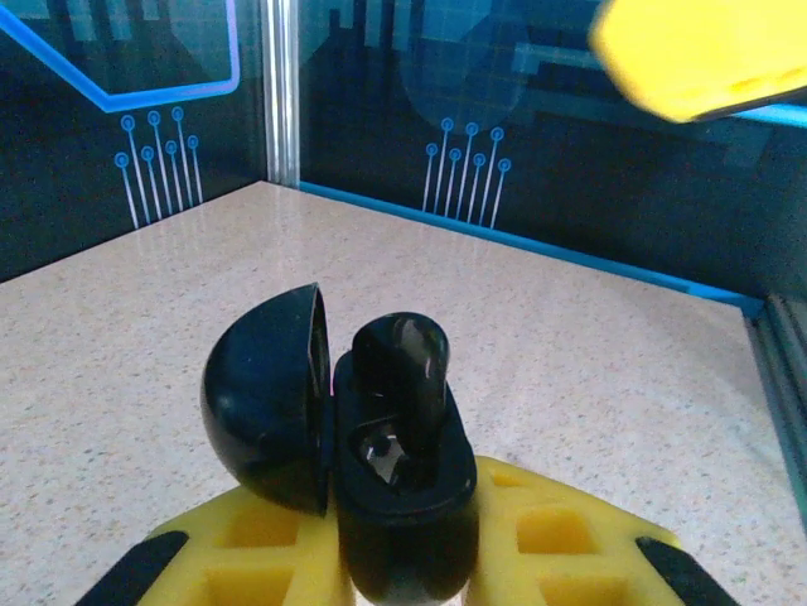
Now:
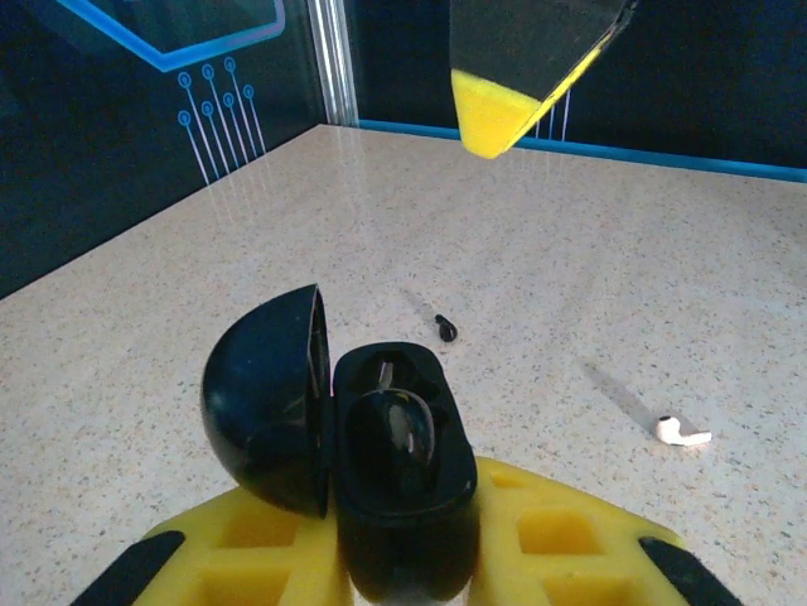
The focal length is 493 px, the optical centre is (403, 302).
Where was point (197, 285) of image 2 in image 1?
[116, 339]
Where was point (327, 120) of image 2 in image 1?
[267, 178]
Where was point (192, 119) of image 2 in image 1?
[130, 162]
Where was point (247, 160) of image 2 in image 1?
[182, 209]
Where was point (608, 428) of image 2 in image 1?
hidden
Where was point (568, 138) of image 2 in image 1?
[496, 227]
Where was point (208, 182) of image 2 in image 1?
[137, 226]
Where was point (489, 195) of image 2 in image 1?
[423, 274]
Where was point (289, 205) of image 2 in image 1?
[223, 261]
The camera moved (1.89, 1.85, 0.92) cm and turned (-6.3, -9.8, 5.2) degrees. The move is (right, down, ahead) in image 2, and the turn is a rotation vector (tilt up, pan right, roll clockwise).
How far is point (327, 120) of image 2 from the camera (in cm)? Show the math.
Same point in image 1: (267, 178)
Lens distortion: small
Corrected for the turn = (267, 178) rotated by (6.3, 9.8, -5.2) degrees = (339, 133)
Shift in y = 133 − 120 = 13 px
Pixels from centre = 133 − 302 = -169 px
Depth = (focal length × move down − pixels from centre × move ahead) ÷ shift = (493 × 1.85 − (-169) × 0.92) ÷ 13 = (912.05 − (-155.48)) ÷ 13 = 1067.53 ÷ 13 = 82.1 cm
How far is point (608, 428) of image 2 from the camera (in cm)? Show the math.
Same point in image 1: hidden, so can't triangulate
Estimated depth ≈ 29.6 cm
